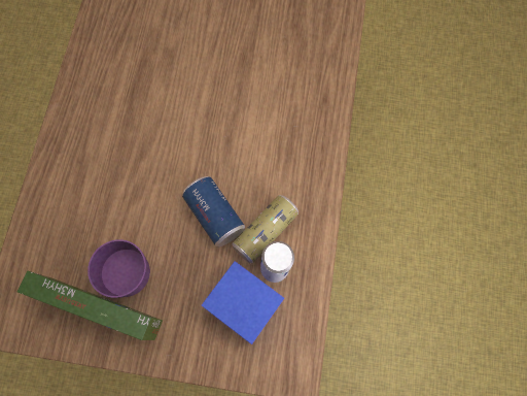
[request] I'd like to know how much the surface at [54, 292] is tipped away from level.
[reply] 0 degrees
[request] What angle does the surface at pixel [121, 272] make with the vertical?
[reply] 90 degrees
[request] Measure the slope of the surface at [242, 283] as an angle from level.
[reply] 0 degrees
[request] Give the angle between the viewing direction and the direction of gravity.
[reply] 17 degrees
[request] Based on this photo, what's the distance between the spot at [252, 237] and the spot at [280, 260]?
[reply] 107 millimetres
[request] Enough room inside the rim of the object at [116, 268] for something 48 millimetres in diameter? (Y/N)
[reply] Y
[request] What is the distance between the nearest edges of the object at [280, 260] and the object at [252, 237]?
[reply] 7 millimetres
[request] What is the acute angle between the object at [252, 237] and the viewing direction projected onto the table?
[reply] 38 degrees
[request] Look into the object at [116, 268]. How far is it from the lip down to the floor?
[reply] 55 millimetres
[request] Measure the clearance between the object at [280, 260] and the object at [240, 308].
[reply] 15 millimetres
